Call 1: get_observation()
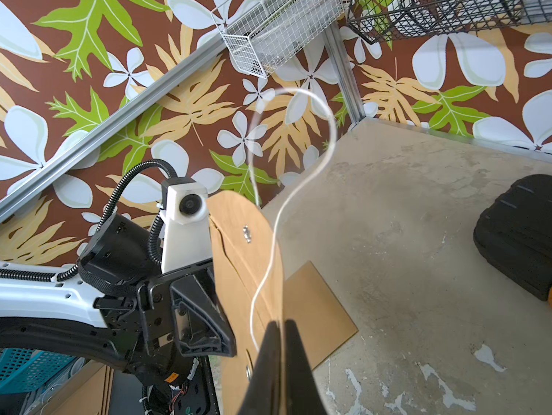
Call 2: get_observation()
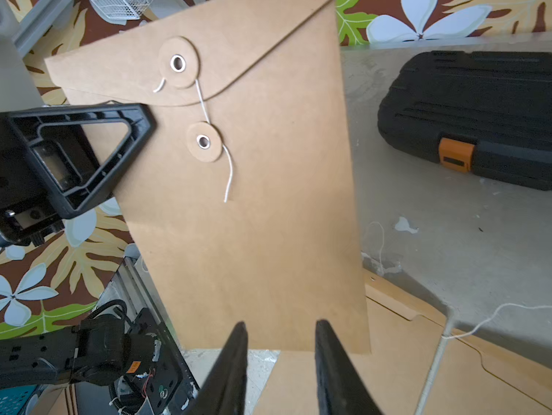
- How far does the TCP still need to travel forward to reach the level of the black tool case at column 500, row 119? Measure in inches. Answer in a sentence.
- Moving straight along its axis, the tool tip reaches the level of the black tool case at column 500, row 119 after 9.3 in.
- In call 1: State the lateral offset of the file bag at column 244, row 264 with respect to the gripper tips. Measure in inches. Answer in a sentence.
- To be in line with the file bag at column 244, row 264, the fingertips should slide 0.8 in left.
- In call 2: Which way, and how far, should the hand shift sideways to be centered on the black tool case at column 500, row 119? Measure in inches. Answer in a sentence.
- The left-right offset of the black tool case at column 500, row 119 with respect to the end effector is 10.2 in right.
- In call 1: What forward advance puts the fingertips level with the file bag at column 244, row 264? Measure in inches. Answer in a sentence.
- Looking down the gripper's axis, the fingertips are behind the file bag at column 244, row 264 by 2.1 in.
